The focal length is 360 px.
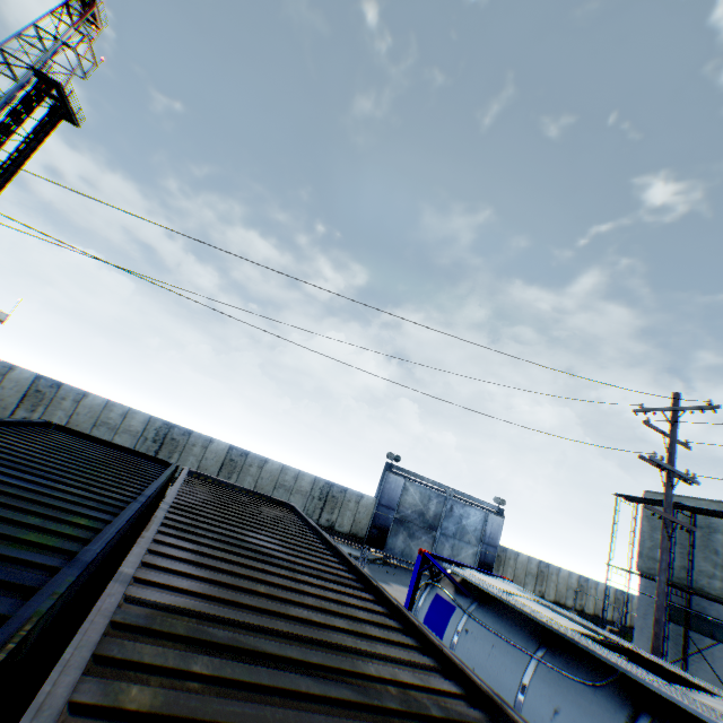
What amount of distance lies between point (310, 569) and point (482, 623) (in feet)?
15.7

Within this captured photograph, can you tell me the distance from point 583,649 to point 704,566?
22.4 meters

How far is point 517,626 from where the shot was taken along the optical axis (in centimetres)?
642

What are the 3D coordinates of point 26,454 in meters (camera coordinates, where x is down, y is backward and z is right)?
(1.14, -4.44, -4.11)

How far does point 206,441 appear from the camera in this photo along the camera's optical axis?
74.3ft

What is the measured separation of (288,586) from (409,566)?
26789 millimetres

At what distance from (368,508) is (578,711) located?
21.9 m

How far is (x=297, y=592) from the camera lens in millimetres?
3258

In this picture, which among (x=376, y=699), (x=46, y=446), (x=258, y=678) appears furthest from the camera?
(x=46, y=446)

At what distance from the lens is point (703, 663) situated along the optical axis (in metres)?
18.7

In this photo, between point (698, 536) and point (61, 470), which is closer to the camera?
point (61, 470)

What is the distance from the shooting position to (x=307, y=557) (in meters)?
4.53

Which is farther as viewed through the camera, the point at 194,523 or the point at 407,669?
the point at 194,523

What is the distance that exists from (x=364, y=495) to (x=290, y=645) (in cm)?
2493

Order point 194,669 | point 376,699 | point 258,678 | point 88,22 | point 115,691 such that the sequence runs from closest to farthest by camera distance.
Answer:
point 115,691 < point 194,669 < point 258,678 < point 376,699 < point 88,22

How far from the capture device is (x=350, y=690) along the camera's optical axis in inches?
79.0

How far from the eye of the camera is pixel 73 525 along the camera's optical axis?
2869mm

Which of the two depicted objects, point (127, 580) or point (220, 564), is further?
point (220, 564)

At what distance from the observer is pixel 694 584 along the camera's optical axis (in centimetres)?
2017

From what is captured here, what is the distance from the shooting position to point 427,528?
89.8 feet

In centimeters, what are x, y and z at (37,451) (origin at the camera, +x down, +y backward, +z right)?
(118, -474, -424)

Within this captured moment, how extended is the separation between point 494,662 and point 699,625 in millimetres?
22725

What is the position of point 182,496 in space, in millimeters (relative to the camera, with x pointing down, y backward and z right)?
(2006, -5371, -2660)
